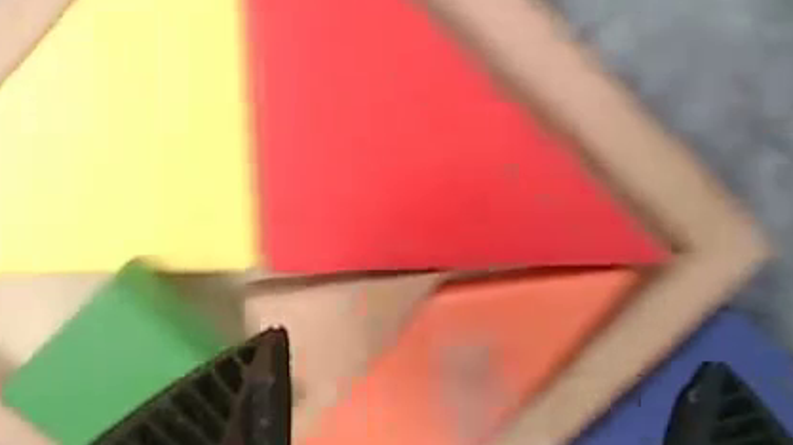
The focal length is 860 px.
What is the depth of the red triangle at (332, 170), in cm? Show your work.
Real span ~ 4.5 cm
Edge pixels: (263, 242), (458, 42)
Apparent span = sqrt((458 - 263)**2 + (242 - 42)**2) = 279 px
Depth = focal length * real span / apparent span = 860 * 4.5 / 279 = 13.9 cm
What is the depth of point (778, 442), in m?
0.10
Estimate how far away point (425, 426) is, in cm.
15.2
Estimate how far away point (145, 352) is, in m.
0.14
